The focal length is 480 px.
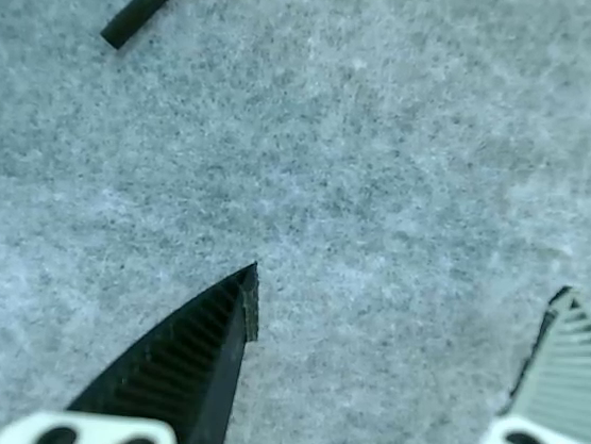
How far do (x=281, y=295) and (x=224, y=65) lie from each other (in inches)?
2.32

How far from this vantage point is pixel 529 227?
0.122 meters

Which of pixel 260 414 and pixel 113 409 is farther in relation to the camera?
pixel 260 414

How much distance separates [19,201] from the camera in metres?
0.119

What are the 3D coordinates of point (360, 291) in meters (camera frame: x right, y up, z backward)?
(0.017, -0.018, -0.126)

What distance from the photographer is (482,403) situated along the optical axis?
0.441 ft

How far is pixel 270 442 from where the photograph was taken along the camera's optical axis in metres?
0.139

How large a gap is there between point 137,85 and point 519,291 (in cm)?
10.8

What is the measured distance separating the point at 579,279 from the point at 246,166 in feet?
0.296

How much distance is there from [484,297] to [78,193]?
10.7 centimetres

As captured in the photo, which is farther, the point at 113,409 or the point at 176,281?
the point at 176,281

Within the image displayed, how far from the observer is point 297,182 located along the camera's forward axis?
119mm

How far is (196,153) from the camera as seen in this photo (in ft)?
0.382

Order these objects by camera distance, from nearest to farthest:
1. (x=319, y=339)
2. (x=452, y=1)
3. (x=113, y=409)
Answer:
(x=113, y=409)
(x=452, y=1)
(x=319, y=339)

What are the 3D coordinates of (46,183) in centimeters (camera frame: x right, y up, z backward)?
(-6.2, 0.9, -11.8)

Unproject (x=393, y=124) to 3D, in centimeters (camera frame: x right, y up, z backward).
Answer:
(2.3, 2.3, -11.5)

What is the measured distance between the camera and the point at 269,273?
0.125 m

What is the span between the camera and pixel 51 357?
0.129 m

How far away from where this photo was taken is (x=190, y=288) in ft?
0.409

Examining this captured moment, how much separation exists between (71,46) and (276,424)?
11.1 cm

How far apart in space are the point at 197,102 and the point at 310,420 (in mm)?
91

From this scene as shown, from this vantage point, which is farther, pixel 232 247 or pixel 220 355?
pixel 232 247

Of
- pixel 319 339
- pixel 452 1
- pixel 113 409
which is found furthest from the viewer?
pixel 319 339
